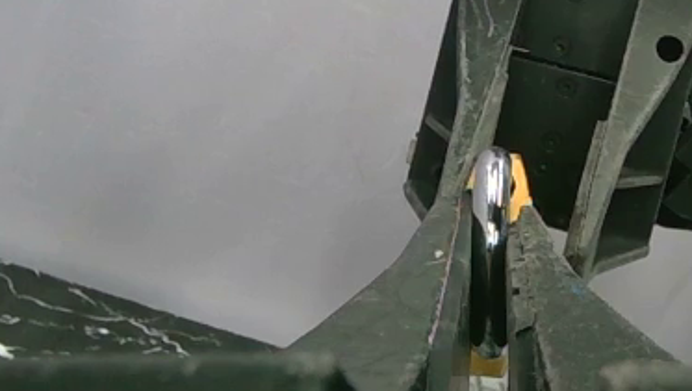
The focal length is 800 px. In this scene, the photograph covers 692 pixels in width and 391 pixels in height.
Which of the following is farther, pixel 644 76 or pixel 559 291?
pixel 644 76

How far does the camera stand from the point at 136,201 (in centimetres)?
79.1

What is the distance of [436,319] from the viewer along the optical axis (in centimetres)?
8.9

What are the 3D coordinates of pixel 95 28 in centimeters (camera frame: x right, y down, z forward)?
(-21.0, -14.5, 72.7)

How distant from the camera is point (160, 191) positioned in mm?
786

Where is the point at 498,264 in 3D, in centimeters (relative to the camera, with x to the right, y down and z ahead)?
(2.4, 1.0, 12.2)

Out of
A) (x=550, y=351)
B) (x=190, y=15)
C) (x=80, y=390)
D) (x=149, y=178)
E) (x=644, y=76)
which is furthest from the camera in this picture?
(x=149, y=178)

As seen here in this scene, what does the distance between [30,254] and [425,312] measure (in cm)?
77.3

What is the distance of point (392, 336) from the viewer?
0.084 m

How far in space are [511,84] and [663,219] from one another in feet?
0.514

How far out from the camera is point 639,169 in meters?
0.234

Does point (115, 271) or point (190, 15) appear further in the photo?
point (115, 271)

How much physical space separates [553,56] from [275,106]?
0.518 metres

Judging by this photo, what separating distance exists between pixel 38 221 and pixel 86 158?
79 millimetres

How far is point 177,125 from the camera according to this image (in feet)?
2.488

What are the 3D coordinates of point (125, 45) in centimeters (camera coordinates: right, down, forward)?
(-18.7, -13.2, 73.1)

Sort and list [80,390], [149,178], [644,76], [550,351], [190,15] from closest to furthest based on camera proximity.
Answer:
[80,390] < [550,351] < [644,76] < [190,15] < [149,178]

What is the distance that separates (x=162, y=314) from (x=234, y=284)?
2.72 inches

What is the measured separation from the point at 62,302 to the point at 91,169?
0.119 meters

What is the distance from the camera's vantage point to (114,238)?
0.808 meters

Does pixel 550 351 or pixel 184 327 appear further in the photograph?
pixel 184 327

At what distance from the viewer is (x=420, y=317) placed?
90 mm

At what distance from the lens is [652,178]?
0.232 meters
